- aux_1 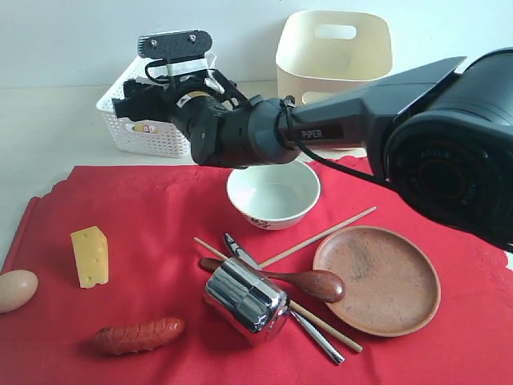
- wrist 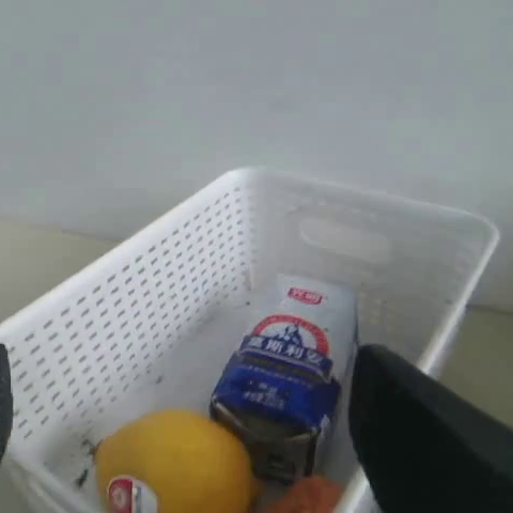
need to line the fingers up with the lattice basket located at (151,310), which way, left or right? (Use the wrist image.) left
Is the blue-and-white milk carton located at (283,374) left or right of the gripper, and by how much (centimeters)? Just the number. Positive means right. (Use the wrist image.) 4.6
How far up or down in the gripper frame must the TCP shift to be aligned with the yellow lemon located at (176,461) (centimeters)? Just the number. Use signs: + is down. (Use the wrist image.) 7.7
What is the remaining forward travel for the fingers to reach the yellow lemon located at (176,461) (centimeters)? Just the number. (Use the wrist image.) 5.5
